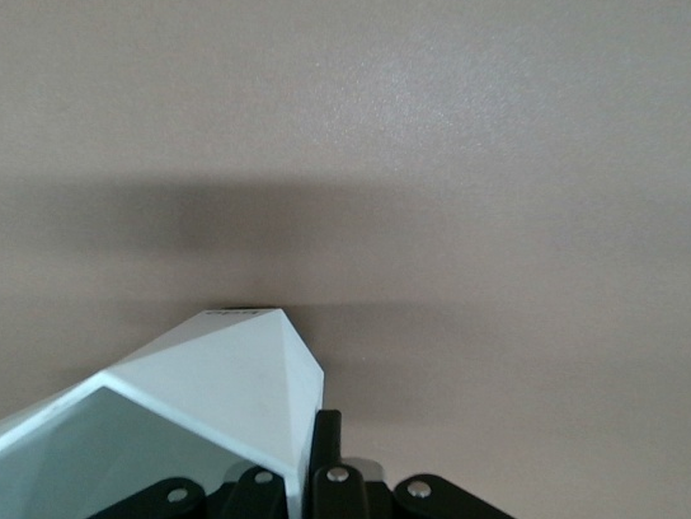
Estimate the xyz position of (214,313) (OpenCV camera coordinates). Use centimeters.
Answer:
(-5.5, 2.2, 20.5)

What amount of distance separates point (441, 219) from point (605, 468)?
0.141 m

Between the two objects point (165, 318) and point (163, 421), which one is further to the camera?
point (165, 318)

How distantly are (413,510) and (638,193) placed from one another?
16.1cm

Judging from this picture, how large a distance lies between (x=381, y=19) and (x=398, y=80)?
0.023m

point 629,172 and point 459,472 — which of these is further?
point 459,472

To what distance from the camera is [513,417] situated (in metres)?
0.219

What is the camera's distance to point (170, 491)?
0.110 meters

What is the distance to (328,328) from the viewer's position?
8.27 inches

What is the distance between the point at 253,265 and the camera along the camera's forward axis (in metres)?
0.204

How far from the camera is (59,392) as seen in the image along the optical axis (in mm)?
216

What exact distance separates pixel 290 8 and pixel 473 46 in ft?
0.230

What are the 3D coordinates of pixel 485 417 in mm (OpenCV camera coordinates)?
(63, 71, 219)

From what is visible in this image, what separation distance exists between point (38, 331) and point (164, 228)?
73 millimetres

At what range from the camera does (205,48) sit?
185 millimetres

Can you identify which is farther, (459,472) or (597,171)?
(459,472)

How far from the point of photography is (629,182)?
196 millimetres

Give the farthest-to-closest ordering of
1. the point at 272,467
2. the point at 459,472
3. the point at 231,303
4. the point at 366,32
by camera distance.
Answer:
the point at 459,472
the point at 231,303
the point at 366,32
the point at 272,467

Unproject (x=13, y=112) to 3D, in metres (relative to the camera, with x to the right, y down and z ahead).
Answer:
(-0.129, -0.057, 0.189)

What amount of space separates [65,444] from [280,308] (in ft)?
0.295

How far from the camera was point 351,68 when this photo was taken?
0.187 m

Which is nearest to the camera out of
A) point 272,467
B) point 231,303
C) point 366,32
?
point 272,467

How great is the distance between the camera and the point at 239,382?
0.473 feet
